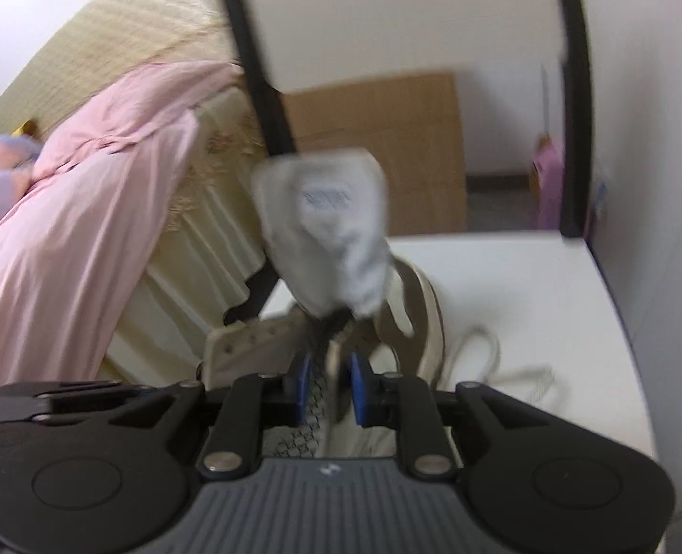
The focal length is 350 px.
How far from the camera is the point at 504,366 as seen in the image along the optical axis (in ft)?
0.83

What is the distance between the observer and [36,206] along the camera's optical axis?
446 mm

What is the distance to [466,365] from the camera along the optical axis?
263 millimetres

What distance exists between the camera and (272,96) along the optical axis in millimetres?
338

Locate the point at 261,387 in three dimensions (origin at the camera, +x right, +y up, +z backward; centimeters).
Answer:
(-2.0, -2.9, -8.8)

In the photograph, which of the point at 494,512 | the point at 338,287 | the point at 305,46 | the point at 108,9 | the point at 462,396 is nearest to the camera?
the point at 494,512

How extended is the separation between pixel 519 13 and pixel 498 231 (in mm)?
838

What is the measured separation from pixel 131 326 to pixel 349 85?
1.834 feet

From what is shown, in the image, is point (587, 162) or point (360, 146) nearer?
point (587, 162)

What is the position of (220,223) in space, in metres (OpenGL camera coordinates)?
(-0.260, 0.116, -0.737)

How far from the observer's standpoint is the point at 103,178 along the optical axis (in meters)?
0.47

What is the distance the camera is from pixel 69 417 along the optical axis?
11.7 centimetres

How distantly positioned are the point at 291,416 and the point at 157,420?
0.115ft

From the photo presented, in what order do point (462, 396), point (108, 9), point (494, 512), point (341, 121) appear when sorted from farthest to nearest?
1. point (108, 9)
2. point (341, 121)
3. point (462, 396)
4. point (494, 512)

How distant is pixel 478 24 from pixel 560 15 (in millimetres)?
81

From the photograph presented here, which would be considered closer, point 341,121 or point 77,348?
point 77,348

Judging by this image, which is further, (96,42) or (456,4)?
(96,42)

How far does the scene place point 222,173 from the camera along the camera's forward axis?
2.470 feet

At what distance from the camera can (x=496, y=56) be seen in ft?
0.82

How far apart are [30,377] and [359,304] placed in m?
0.43

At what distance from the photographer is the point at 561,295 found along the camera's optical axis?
286mm

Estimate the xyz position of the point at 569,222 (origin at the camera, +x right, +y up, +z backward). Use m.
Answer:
(0.247, 0.058, -0.323)

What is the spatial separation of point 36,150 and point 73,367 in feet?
3.47
